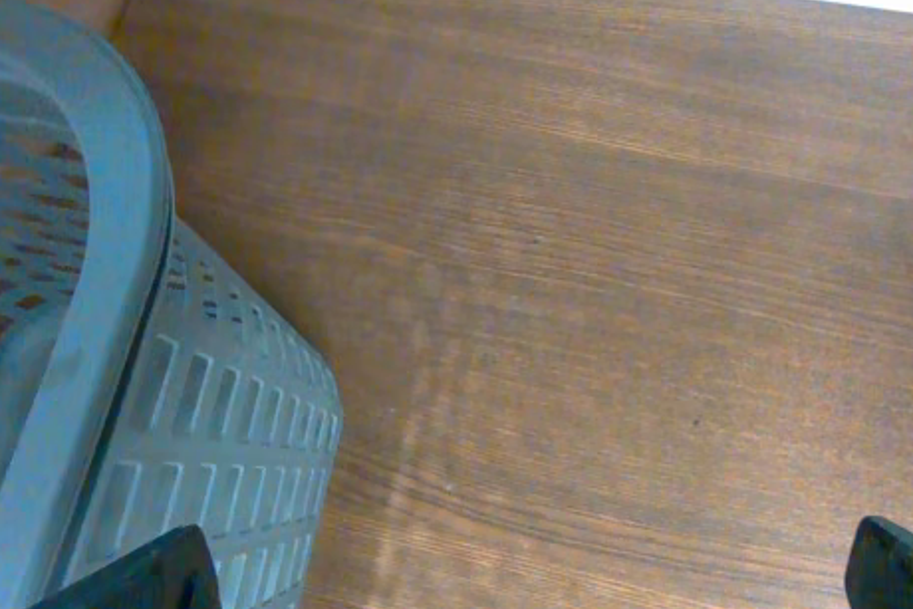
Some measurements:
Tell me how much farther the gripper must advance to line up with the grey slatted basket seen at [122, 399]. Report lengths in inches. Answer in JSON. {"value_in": 2.3}
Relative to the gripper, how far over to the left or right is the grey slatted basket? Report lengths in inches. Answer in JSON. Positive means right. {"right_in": -3.9}
